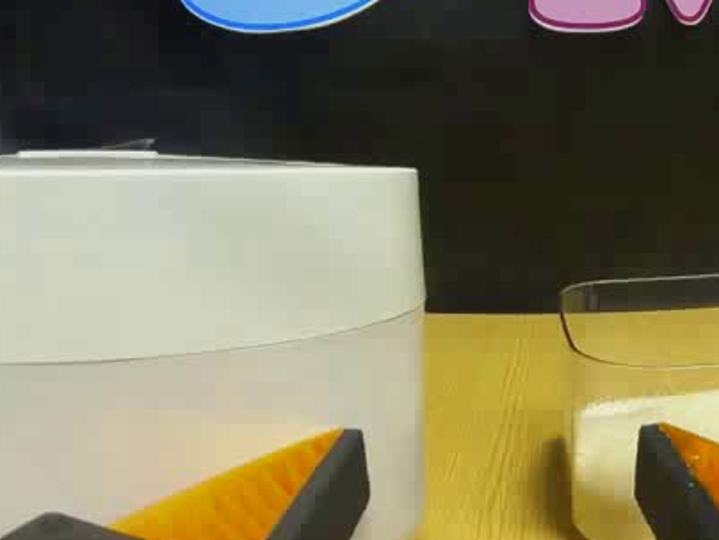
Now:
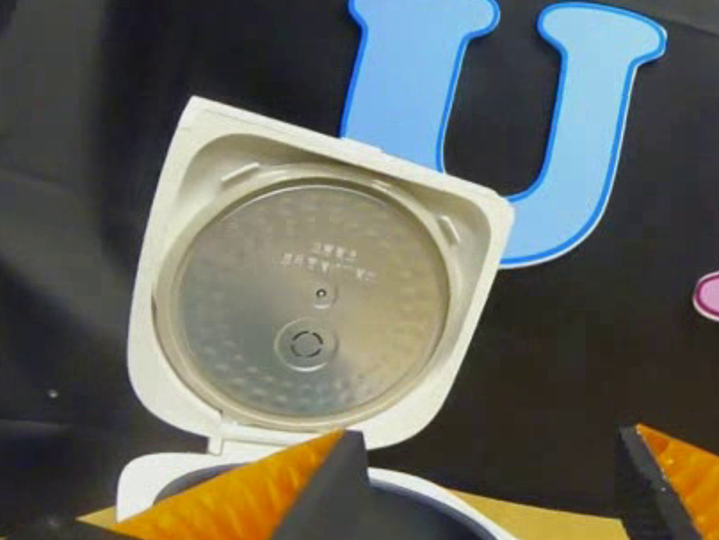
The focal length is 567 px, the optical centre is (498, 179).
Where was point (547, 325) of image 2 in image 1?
[399, 78]
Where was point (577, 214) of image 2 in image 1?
out of view
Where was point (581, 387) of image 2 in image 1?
[449, 138]
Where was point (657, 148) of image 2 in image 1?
out of view
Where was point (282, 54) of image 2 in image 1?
out of view
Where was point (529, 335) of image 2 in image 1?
[379, 92]
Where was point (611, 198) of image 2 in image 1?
out of view
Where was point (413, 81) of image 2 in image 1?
out of view
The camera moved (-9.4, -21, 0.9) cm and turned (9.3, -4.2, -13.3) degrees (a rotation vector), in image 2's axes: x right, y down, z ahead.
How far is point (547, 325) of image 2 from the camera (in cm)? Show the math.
In image 1: (399, 78)
Lens distortion: too large to triangulate
Depth ≈ 56.1 cm
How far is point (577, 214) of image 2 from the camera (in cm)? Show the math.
In image 1: out of view, so can't triangulate
Depth ≈ 55.2 cm
